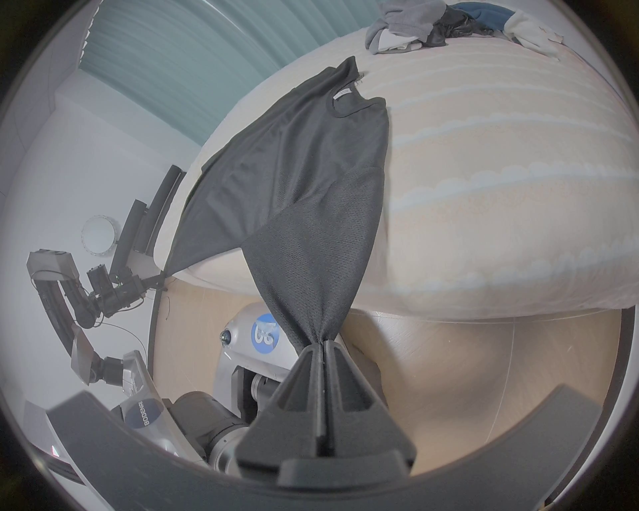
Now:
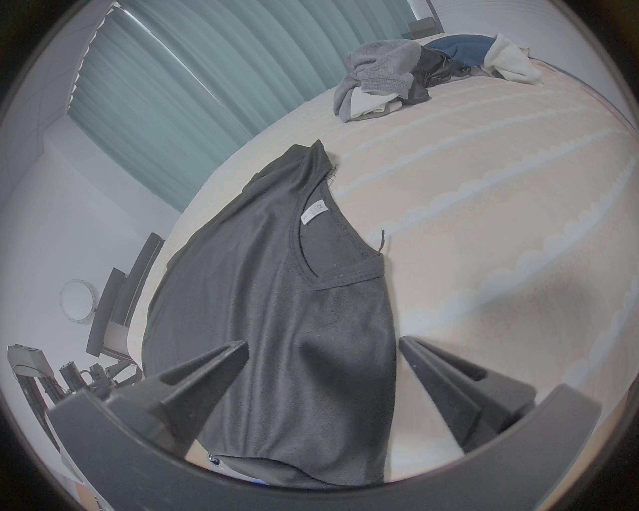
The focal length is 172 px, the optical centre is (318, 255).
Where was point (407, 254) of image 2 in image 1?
[400, 113]
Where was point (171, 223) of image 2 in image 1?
[192, 154]
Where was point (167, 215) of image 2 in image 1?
[187, 147]
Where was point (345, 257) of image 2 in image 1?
[362, 117]
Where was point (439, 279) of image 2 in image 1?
[416, 121]
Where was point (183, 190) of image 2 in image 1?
[205, 123]
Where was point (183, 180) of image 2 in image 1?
[205, 113]
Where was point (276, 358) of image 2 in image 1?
[311, 167]
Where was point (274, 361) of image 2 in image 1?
[309, 169]
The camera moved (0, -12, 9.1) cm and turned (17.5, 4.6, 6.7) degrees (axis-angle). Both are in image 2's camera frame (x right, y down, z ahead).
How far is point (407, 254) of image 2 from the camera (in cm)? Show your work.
In image 1: (400, 113)
Lens distortion: too large to triangulate
Estimated depth ~ 11.8 cm
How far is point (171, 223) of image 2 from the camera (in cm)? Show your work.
In image 1: (192, 154)
Lens distortion: too large to triangulate
Estimated depth ~ 196.1 cm
